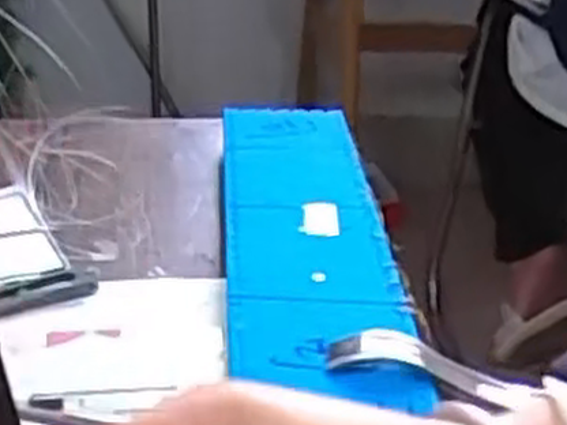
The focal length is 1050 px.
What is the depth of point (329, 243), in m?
0.534
